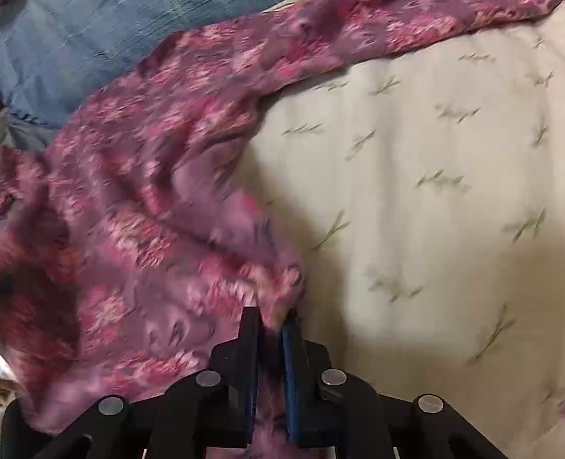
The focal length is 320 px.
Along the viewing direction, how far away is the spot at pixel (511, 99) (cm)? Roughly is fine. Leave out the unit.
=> 14
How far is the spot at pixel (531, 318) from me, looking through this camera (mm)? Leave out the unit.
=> 101
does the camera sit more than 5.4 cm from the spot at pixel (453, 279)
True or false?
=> True.
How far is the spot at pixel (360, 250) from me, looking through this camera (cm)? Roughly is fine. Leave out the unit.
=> 15
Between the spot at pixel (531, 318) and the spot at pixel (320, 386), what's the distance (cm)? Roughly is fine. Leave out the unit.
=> 10
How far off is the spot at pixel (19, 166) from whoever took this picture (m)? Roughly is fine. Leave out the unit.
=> 0.45
